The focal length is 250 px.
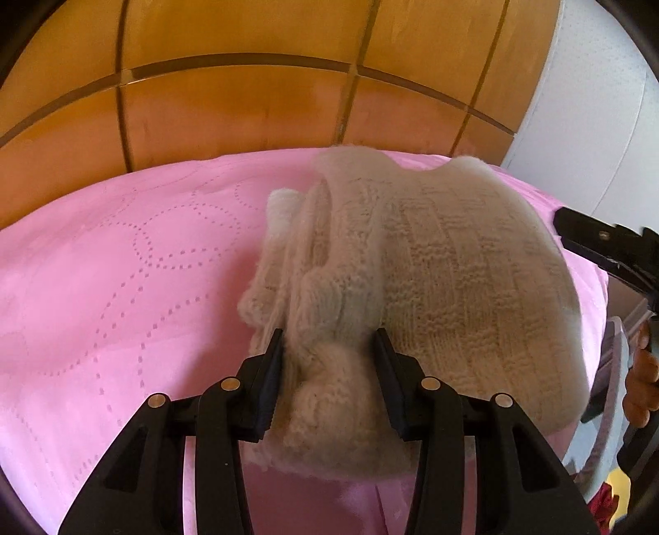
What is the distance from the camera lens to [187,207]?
0.225 m

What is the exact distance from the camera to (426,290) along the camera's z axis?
11.9 centimetres

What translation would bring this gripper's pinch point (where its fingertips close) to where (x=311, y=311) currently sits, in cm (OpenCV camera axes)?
(-0.6, -1.9, -3.2)

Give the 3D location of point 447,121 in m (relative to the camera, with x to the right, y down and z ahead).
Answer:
(0.293, -0.366, 0.483)

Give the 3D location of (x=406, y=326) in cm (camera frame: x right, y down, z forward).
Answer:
(3.9, 2.7, 11.6)

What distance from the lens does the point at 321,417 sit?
0.079 metres

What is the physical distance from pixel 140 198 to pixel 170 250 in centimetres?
12.5

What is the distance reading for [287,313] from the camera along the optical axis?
11.0 centimetres

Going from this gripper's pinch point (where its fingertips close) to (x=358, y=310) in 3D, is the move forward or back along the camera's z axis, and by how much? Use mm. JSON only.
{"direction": "back", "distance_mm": 27}

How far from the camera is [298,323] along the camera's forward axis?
0.099 metres

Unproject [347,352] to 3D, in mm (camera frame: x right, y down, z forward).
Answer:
(8, 32, 97)

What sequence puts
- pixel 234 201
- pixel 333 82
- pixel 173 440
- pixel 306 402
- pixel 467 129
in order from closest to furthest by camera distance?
pixel 173 440 < pixel 306 402 < pixel 234 201 < pixel 333 82 < pixel 467 129

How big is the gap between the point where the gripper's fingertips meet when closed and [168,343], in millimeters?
100

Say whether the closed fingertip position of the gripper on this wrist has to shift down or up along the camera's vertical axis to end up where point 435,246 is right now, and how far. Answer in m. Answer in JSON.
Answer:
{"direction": "up", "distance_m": 0.048}

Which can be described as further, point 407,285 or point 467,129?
point 467,129

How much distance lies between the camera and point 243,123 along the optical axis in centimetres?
33.5

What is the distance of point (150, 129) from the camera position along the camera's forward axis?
26.1 centimetres

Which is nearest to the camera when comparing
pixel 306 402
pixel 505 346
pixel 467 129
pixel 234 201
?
pixel 306 402

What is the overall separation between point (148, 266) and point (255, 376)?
150 mm

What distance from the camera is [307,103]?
0.354 m

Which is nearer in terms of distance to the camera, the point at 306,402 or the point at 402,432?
the point at 402,432

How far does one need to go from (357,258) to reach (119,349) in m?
0.159

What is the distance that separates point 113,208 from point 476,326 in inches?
14.33

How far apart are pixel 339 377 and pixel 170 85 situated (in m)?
0.400

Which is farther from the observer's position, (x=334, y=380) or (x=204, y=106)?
(x=204, y=106)

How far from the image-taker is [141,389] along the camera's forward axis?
0.108m

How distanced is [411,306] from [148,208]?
0.866ft
